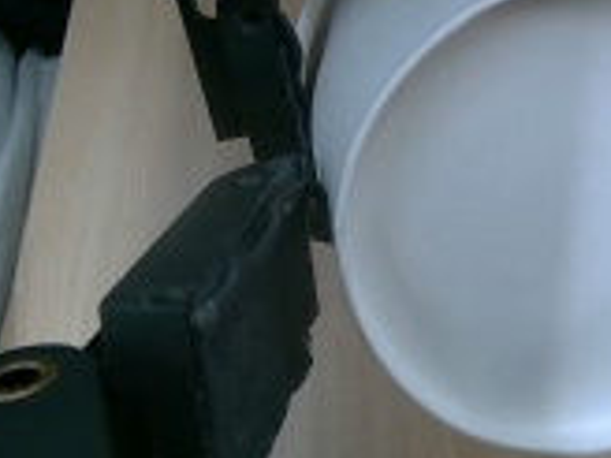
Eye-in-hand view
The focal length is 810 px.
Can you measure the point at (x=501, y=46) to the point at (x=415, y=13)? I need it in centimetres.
approximately 1.1 centimetres
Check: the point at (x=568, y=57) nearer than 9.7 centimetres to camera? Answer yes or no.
yes
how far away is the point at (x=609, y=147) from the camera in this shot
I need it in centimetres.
approximately 7.5 centimetres
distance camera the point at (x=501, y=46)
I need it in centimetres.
approximately 7.3 centimetres
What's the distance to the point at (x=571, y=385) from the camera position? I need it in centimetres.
approximately 8.5 centimetres
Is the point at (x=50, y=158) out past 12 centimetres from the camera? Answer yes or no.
yes
